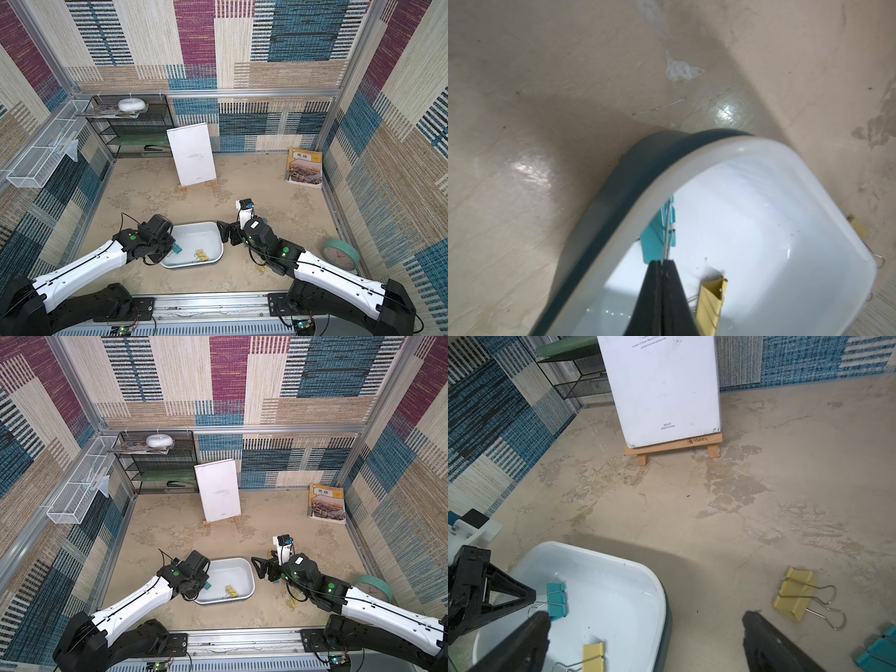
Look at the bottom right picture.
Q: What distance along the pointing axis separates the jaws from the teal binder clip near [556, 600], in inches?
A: Approx. 6.3 in
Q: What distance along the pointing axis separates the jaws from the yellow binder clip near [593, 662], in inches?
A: Approx. 3.2 in
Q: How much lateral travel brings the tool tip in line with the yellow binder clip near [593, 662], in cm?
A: 6.6 cm to the left
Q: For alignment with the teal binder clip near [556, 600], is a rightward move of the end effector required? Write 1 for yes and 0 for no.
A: 0
